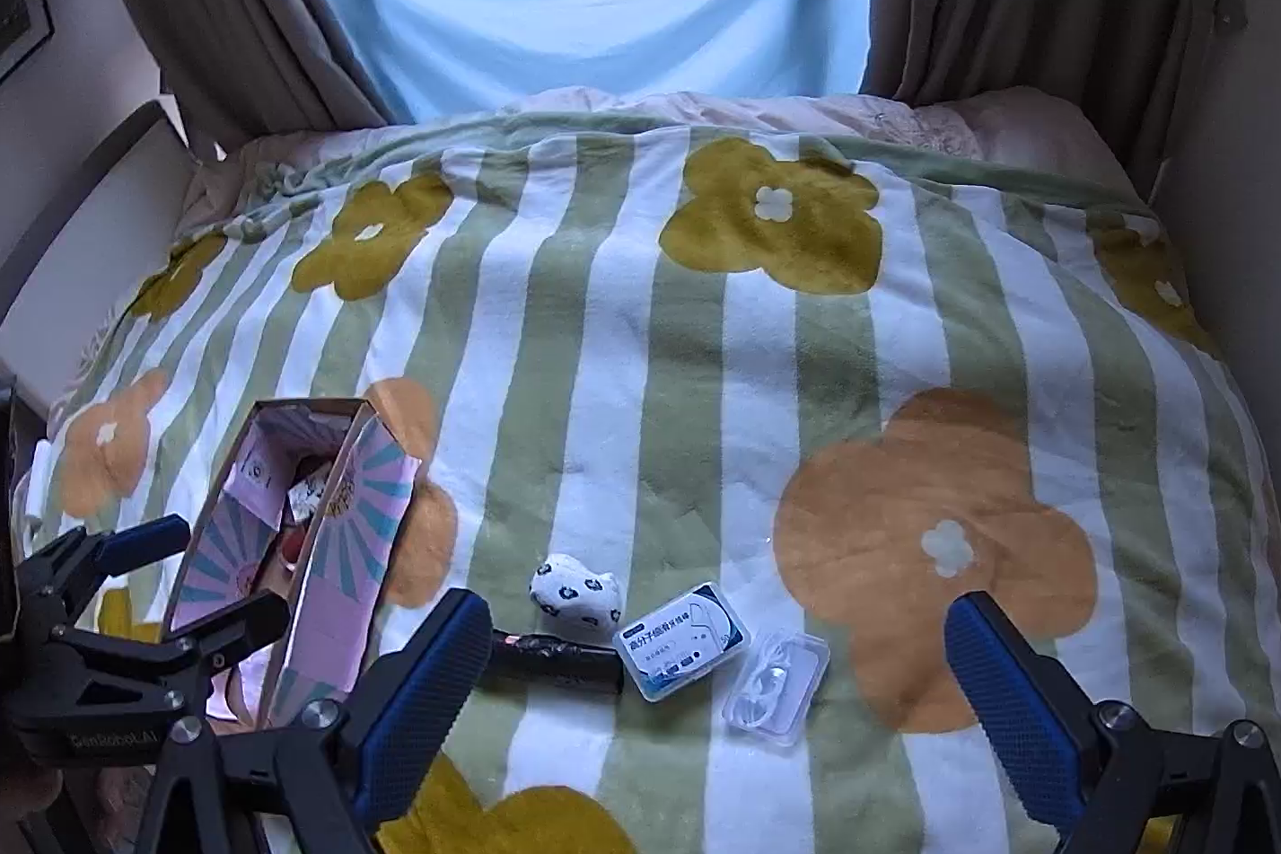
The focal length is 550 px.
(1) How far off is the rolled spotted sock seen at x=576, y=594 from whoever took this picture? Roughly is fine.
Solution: 38 cm.
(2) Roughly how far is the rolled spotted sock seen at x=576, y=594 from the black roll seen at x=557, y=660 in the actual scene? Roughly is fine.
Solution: Estimated: 5 cm.
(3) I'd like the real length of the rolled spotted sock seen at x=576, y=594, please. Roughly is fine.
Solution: close to 7 cm
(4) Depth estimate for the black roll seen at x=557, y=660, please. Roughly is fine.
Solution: 37 cm or so.
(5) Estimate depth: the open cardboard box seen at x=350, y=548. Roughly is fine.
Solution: The camera is 36 cm from the open cardboard box seen at x=350, y=548.
